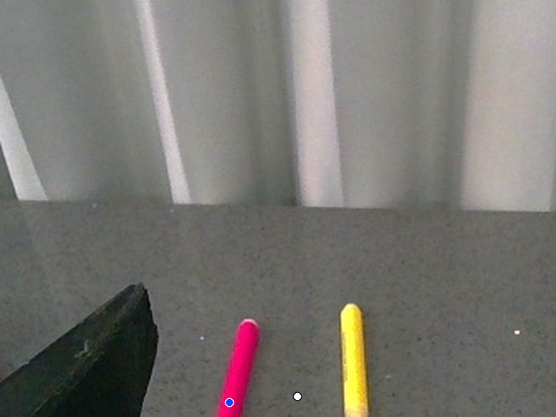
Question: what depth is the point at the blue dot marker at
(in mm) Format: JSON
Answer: {"value_mm": 451}

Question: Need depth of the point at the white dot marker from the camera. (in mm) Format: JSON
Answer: {"value_mm": 461}

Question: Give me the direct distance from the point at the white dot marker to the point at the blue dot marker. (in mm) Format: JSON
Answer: {"value_mm": 46}

